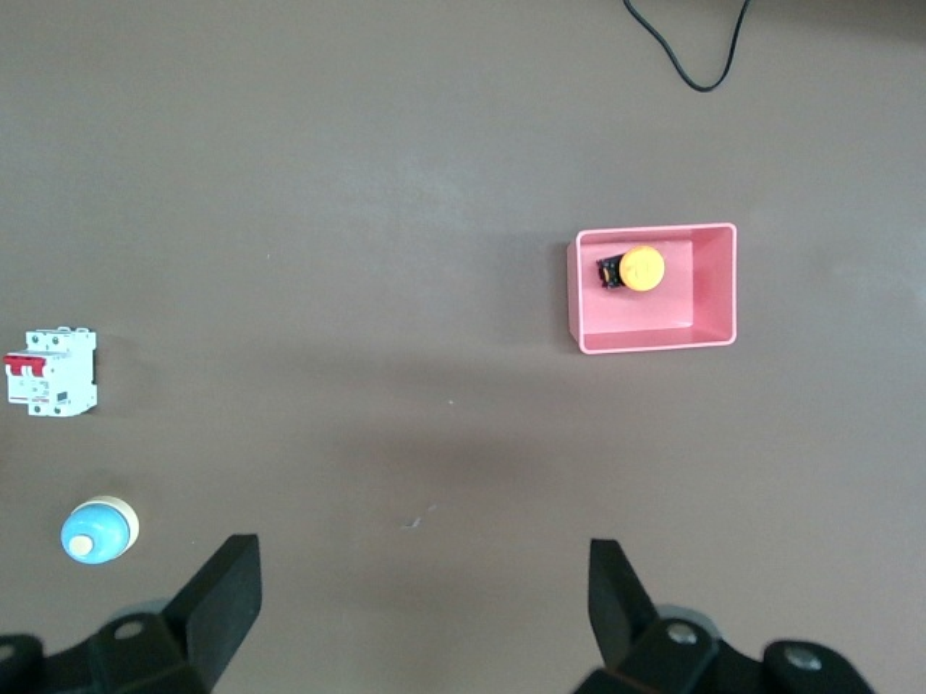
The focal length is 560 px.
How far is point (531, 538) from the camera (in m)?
0.60
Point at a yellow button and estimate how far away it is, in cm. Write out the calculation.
Location: (641, 268)
Endpoints: (642, 246), (642, 291)
Apparent size = 291 - 246 = 45 px
Physical size ~ 3.8 cm
Distance = focal length * physical size / apparent size = 560 * 3.8 / 45 = 47.3 cm
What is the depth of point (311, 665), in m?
0.60
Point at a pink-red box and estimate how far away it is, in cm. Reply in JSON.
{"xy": [689, 311], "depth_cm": 57.1}
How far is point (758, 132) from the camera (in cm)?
55.2
